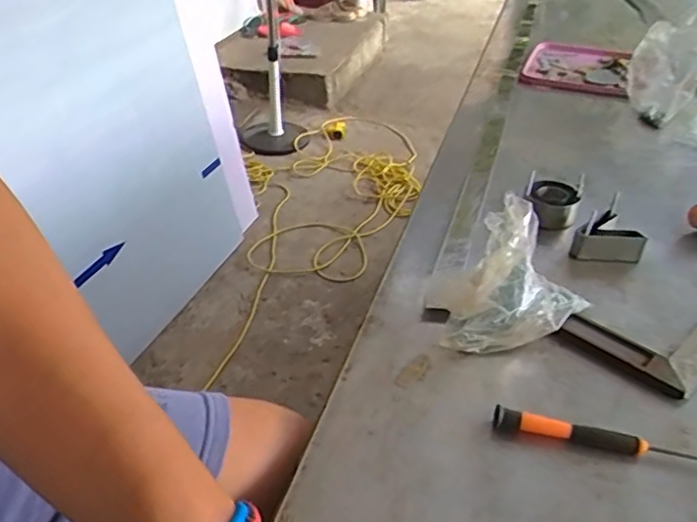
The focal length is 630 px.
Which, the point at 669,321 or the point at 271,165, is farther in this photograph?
the point at 271,165

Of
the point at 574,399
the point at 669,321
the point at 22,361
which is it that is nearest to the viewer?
the point at 22,361

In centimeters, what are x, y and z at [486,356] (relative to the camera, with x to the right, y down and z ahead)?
(10.7, 7.5, 49.9)

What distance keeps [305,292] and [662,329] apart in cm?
133.1

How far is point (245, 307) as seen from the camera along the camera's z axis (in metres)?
1.763

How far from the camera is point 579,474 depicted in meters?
0.411

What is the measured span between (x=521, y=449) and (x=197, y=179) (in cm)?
152.6

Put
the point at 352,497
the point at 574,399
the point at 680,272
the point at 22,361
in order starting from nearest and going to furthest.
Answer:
1. the point at 22,361
2. the point at 352,497
3. the point at 574,399
4. the point at 680,272

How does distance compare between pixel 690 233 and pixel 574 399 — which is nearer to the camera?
pixel 574 399

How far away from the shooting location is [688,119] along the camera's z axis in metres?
0.917

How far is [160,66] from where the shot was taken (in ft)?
5.504

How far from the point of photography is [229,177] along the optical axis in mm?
1904

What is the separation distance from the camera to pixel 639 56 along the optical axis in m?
1.006

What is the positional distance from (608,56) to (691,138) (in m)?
0.256

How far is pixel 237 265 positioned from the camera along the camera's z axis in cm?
187.2

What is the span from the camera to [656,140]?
2.999 feet

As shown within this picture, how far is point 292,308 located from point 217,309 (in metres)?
0.204

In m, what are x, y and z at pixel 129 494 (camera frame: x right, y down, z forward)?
(-0.082, 0.088, 0.234)

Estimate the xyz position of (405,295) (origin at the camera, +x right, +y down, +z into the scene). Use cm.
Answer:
(5.0, 3.1, 55.7)

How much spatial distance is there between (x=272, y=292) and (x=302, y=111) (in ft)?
4.237

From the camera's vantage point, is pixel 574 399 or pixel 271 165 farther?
pixel 271 165

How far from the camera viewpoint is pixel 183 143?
1.766 meters

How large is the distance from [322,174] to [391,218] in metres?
0.446
